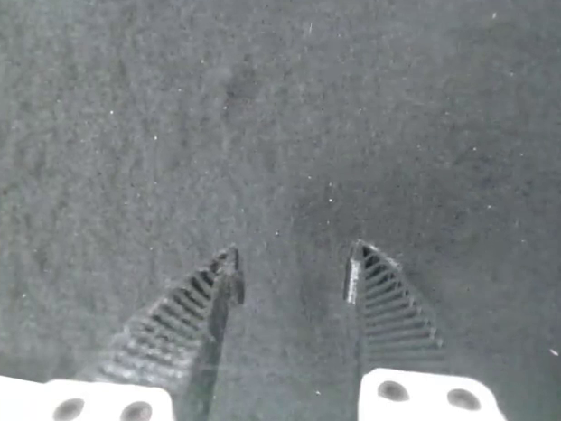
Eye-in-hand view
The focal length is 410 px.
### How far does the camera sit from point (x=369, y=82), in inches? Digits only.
5.6

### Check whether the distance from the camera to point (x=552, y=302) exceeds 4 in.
yep

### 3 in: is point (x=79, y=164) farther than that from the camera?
yep

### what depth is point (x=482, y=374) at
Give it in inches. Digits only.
5.8

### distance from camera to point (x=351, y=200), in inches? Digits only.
5.7

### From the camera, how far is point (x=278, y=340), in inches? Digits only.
5.9

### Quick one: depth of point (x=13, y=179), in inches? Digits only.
6.1

